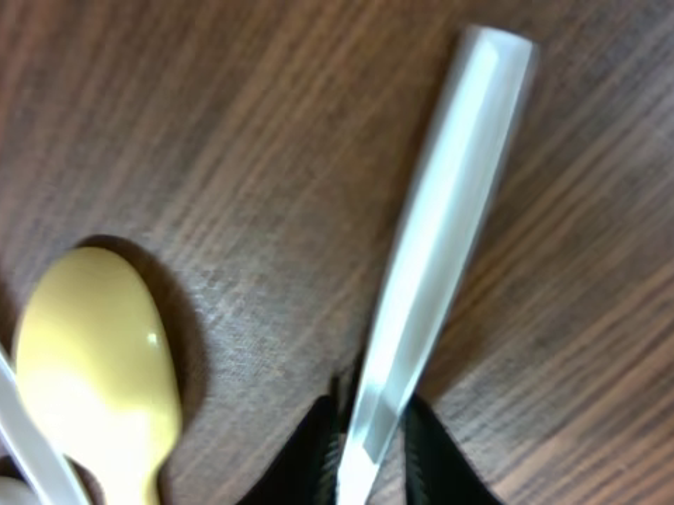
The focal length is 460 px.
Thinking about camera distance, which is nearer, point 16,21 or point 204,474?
point 16,21

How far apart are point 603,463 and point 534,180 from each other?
0.064 metres

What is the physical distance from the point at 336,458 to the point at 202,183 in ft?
0.187

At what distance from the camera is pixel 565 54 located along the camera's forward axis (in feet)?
0.219

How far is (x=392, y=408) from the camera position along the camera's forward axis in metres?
0.092

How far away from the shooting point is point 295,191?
8.2cm

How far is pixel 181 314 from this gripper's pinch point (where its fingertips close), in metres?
0.044

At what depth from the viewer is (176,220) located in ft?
0.288

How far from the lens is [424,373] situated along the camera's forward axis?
0.091 meters

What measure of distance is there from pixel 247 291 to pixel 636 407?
80 millimetres

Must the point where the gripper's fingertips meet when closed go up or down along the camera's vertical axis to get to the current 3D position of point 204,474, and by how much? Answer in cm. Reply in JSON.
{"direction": "down", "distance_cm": 1.8}

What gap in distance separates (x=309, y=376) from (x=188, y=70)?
0.062m

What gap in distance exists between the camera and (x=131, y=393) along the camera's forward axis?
0.090 meters

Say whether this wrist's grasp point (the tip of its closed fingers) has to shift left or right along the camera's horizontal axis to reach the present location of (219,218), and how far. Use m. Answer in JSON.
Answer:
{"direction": "left", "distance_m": 0.028}

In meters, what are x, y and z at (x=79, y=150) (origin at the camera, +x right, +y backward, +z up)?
(-0.047, -0.086, 0.019)

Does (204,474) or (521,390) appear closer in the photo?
(521,390)

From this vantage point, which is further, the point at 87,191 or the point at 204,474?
the point at 204,474

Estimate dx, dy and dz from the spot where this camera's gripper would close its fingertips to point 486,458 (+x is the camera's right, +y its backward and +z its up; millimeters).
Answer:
(25, -1, -10)

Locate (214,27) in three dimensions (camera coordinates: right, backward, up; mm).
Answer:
(-20, -74, 36)

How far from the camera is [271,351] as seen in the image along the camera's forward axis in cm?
9.5

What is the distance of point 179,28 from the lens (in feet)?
0.247

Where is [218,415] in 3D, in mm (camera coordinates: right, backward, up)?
(-26, -103, -36)

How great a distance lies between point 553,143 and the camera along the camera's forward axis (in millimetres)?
71

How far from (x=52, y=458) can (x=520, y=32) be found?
13.5 cm
